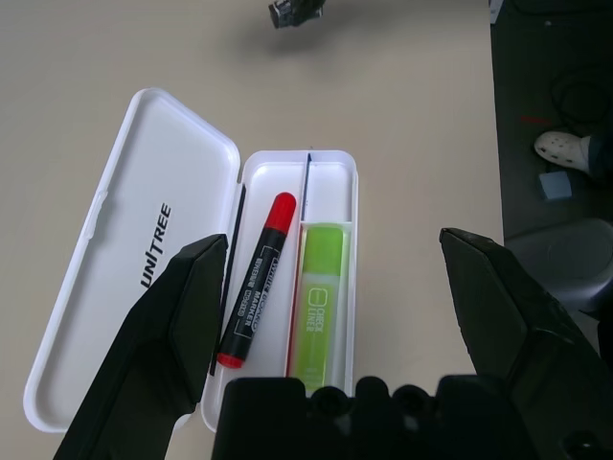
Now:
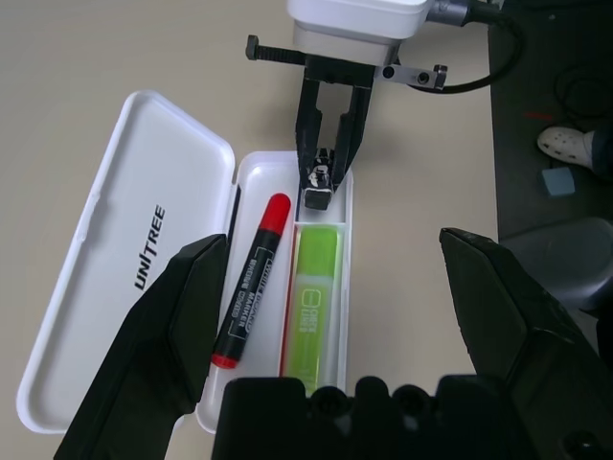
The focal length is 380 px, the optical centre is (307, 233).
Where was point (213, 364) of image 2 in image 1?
[218, 363]
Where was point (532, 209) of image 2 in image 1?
[529, 213]
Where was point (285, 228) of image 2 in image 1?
[291, 227]
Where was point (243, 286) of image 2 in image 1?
[249, 284]
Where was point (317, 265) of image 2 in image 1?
[323, 264]
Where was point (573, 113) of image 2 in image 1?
[569, 118]
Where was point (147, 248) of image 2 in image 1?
[153, 246]
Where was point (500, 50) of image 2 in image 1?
[497, 55]
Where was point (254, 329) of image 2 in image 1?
[260, 328]
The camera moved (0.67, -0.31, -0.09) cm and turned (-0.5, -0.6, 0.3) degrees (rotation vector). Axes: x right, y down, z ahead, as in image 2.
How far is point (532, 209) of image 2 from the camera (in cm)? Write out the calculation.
Match in image 1: (529, 213)
Lens distortion: small
Corrected for the turn = (529, 213) rotated by (0.5, 0.6, -0.3) degrees = (534, 208)
Shift in x = 534 - 532 = 2 px, too small to triangulate
Depth by eye ≈ 112.7 cm
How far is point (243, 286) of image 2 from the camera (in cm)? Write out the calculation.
Match in image 1: (249, 284)
Lens distortion: small
Corrected for the turn = (249, 284) rotated by (0.5, 0.6, -0.3) degrees = (253, 281)
Shift in x = 253 - 243 = 10 px
Pixels from centre = 253 - 307 = -54 px
Depth = (focal length * move right - pixels from centre * move ahead) / shift = (380 * 0.67 - (-54) * (-0.09)) / 10 = (254.6 - 4.86) / 10 = 249.74 / 10 = 25.0 cm
